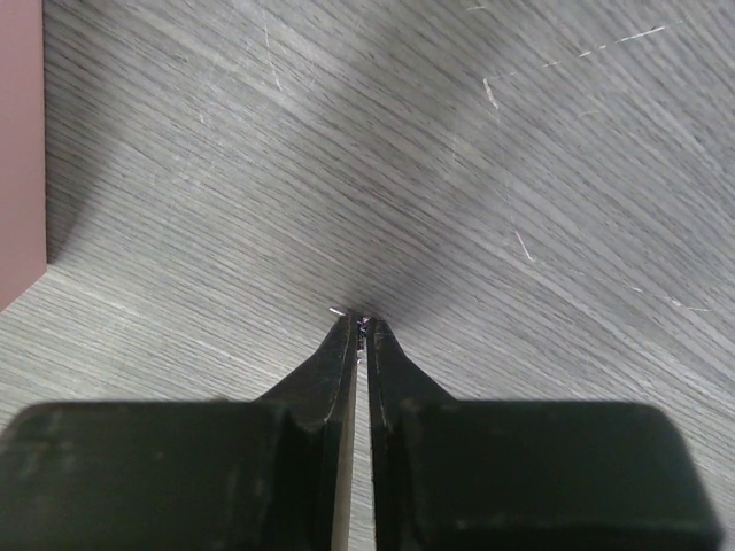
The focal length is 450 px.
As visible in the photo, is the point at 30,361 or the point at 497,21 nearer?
the point at 497,21

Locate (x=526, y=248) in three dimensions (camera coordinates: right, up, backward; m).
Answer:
(0.048, 0.008, -0.138)

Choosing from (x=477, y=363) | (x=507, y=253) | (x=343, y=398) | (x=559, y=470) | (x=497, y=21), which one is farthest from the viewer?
(x=477, y=363)

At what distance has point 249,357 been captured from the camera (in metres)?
0.158

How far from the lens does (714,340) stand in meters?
0.159

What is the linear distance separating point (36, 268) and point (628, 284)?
0.595ft

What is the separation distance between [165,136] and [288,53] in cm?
3.9

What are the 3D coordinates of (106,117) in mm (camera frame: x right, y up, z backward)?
(-67, 40, -114)

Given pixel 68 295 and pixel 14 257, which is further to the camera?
pixel 68 295

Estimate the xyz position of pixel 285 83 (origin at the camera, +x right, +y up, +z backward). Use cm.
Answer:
(-2.1, 4.7, -11.1)

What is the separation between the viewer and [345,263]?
139mm

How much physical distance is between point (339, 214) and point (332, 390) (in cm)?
6.0

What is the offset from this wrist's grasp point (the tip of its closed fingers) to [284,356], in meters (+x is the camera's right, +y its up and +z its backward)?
(-0.027, -0.011, -0.008)

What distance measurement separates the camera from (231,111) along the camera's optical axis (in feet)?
0.374

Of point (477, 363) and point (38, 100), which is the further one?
point (477, 363)

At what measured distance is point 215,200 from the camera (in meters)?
0.126

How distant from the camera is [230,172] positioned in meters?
0.122

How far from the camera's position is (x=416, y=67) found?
0.110 metres

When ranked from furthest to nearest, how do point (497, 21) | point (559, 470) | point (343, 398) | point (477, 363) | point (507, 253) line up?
point (477, 363) → point (507, 253) → point (497, 21) → point (343, 398) → point (559, 470)

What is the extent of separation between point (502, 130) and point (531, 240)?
1.41 inches

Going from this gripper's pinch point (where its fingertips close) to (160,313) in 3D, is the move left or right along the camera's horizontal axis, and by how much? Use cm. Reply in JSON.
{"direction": "left", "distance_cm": 6.6}

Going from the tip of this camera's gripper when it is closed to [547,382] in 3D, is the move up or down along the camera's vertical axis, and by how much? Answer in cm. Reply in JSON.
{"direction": "down", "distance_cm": 2.3}

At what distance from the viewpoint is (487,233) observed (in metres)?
0.134

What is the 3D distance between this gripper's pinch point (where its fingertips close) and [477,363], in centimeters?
4.6

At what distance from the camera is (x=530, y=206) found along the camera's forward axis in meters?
0.130

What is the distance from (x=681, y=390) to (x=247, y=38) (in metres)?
0.193

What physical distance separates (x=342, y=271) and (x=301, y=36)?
66mm
